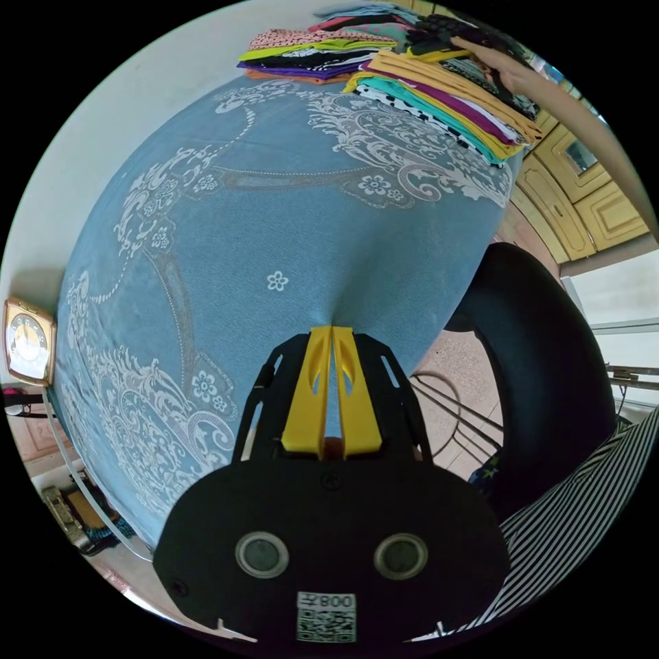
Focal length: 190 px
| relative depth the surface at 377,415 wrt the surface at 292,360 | -2.4 cm. |
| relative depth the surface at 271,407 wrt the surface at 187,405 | -8.9 cm. |
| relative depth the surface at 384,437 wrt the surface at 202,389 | -9.7 cm. |
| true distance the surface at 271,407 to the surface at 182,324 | 15.5 cm. |
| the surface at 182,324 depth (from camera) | 15.8 cm. |
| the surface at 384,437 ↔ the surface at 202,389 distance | 17.5 cm. |
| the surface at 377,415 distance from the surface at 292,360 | 4.8 cm. |
